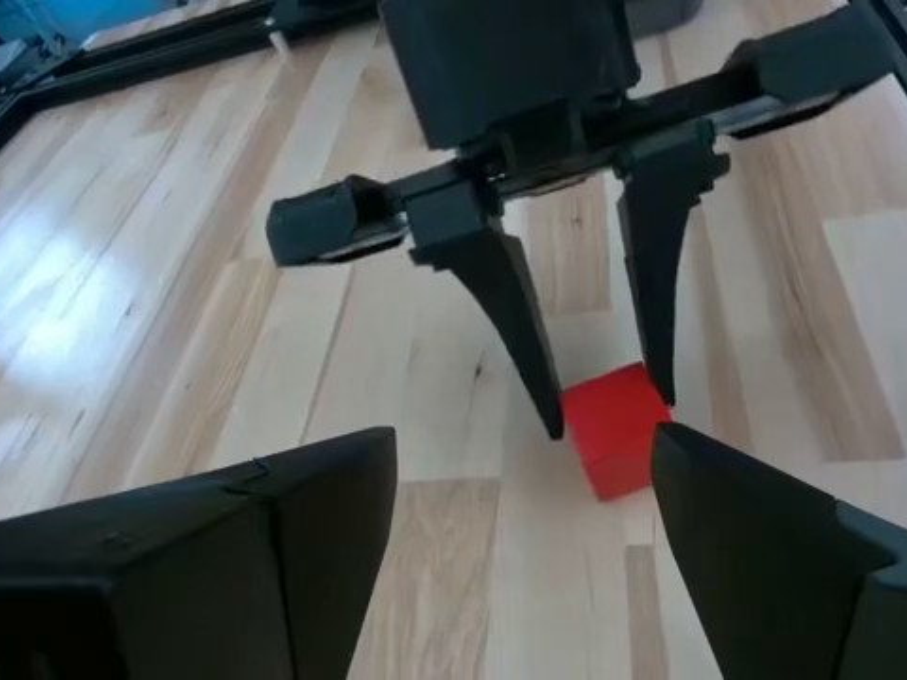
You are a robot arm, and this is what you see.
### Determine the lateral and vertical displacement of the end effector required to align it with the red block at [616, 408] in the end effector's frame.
right by 3.9 cm; down by 3.2 cm

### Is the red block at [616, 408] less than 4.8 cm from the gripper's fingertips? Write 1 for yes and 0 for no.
0

